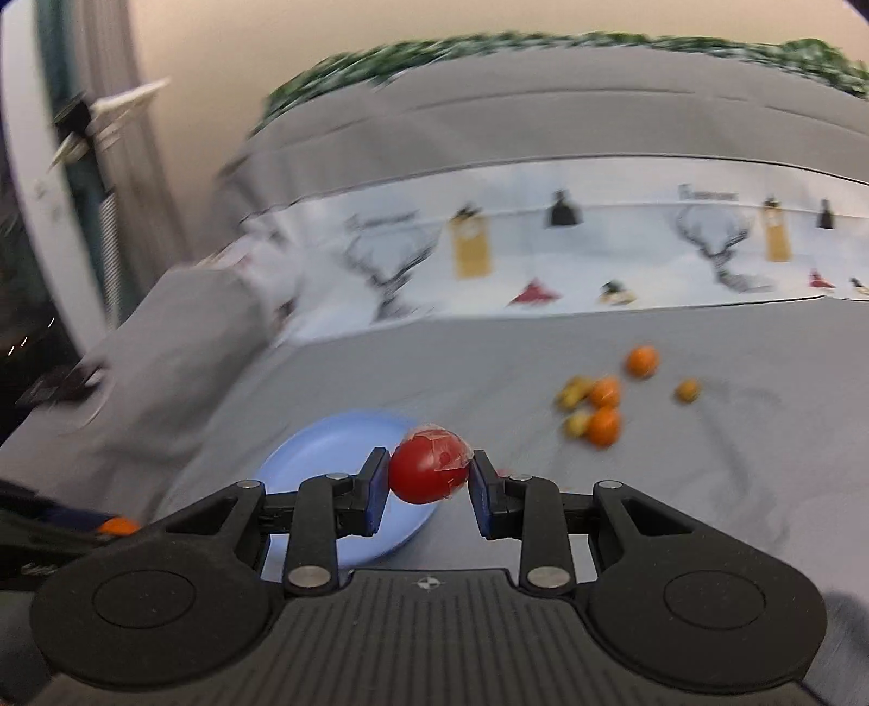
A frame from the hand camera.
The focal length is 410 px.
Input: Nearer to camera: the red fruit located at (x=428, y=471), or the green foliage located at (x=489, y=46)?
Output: the red fruit
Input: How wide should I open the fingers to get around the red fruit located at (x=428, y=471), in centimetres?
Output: I'd estimate 2.7 cm.
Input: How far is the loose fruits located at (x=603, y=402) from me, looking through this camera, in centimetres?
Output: Looks like 41.5 cm.
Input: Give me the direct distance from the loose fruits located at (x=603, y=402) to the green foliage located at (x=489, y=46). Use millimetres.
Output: Roughly 691 mm.
